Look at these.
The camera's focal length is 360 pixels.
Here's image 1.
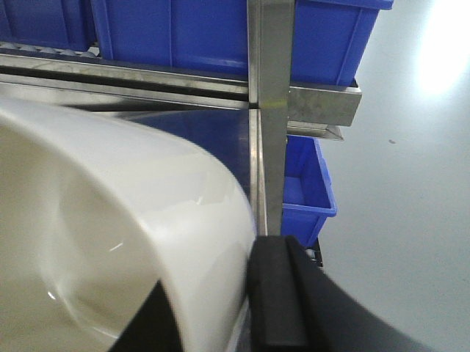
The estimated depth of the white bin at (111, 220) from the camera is 6.5 inches.
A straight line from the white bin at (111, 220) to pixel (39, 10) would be 23.8 inches long.
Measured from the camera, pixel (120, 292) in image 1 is 6.5 inches away.
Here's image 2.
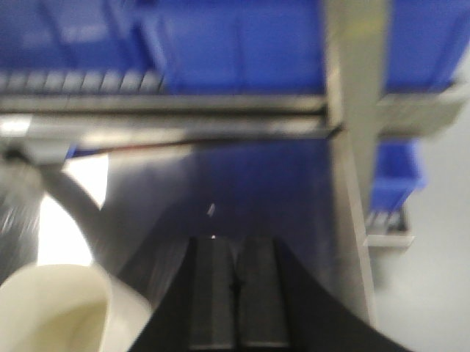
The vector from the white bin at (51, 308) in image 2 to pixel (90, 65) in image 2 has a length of 16.3 inches.
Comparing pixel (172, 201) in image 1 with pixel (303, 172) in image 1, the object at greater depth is pixel (303, 172) in image 1.
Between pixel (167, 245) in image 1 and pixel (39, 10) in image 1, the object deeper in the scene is pixel (39, 10) in image 1.
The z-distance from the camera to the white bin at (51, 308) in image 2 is 13.0 inches.
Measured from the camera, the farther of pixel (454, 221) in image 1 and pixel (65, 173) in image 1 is pixel (454, 221) in image 1.
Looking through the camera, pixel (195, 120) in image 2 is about 22.0 inches away.
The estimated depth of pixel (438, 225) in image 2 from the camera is 48.7 inches.
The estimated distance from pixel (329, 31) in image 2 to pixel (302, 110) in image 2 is 5.4 inches.
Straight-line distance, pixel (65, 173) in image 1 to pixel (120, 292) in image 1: 2.3 inches.
